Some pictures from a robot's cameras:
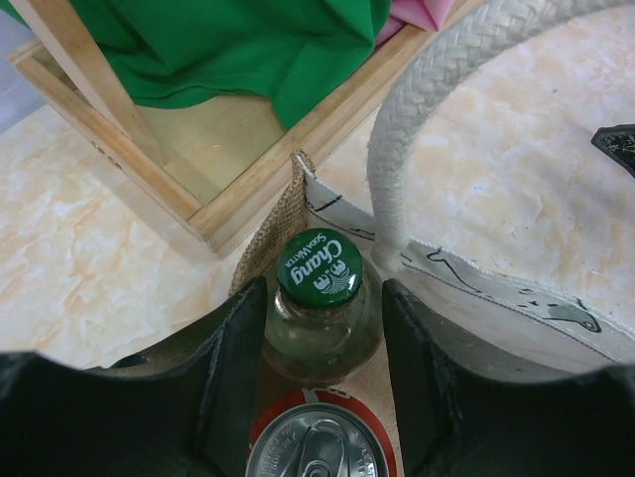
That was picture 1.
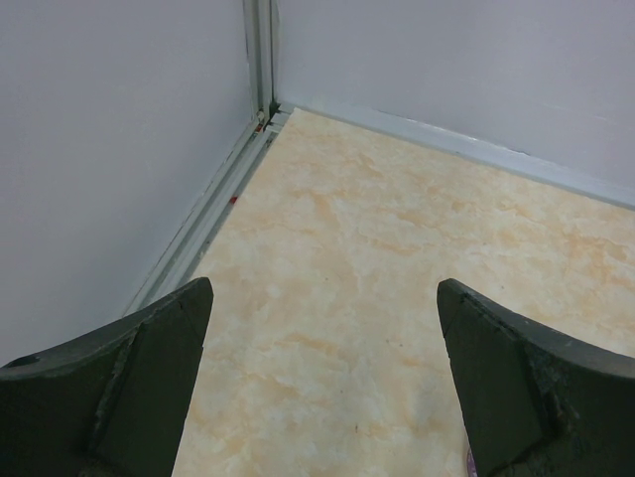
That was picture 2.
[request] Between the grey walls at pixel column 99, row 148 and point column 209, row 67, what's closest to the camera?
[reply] The grey walls at pixel column 99, row 148
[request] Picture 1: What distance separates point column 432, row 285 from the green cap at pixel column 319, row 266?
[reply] 6.5 centimeters
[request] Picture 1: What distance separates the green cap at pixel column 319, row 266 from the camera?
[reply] 12.1 centimeters
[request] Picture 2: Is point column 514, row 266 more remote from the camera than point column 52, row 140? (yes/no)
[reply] Yes
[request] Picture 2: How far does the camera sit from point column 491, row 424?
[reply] 10.2 centimeters
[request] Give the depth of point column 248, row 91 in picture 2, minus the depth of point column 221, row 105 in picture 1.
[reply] 23.1 centimeters
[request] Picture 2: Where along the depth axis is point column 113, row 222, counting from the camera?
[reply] 37.7 centimeters
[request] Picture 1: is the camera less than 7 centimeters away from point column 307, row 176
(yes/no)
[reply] No
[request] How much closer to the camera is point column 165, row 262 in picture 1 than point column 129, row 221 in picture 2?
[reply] 10.5 centimeters
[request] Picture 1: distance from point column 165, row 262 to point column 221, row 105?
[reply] 14.9 centimeters
